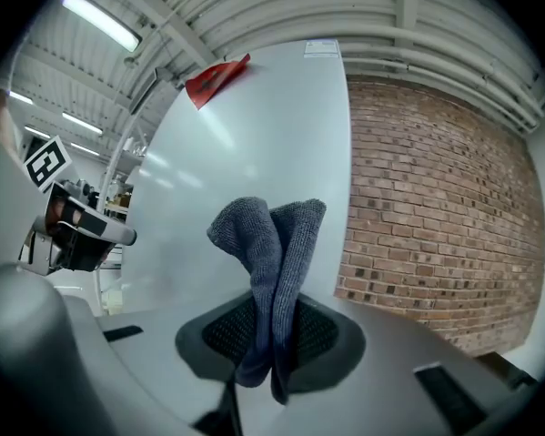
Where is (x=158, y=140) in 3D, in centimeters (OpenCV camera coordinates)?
(-30.5, -20.9, 28.3)

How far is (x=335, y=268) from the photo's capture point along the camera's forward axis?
0.336 feet

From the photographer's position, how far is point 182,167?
0.642ft

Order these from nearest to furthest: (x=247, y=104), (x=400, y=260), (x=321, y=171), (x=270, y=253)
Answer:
(x=270, y=253) < (x=321, y=171) < (x=247, y=104) < (x=400, y=260)

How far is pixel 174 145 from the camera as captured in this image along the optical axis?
228 mm

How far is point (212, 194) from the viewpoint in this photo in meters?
0.159

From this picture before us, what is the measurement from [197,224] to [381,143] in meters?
0.975

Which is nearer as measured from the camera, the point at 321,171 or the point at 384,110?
the point at 321,171

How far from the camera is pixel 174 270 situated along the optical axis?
163 mm

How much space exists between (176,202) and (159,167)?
0.453 ft

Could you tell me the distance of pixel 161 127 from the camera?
12.07 inches

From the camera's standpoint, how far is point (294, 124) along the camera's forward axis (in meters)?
0.138

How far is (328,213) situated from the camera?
4.40 inches

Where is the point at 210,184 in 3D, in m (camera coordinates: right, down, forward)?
(-0.078, -0.042, 0.163)

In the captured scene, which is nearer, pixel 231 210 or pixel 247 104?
pixel 231 210

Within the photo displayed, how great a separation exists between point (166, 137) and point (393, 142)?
105.2 centimetres

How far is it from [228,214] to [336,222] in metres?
0.085
